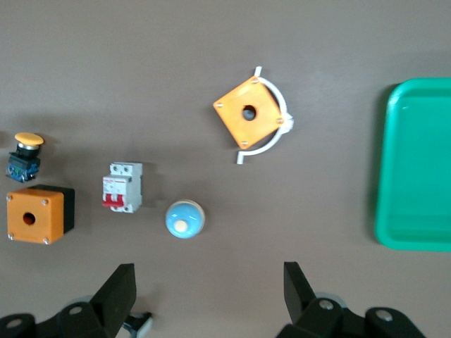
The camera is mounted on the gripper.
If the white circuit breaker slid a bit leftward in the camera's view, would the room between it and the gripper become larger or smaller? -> larger
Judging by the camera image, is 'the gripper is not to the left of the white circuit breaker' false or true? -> true
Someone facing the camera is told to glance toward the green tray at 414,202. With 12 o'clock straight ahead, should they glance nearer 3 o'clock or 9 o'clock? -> 9 o'clock
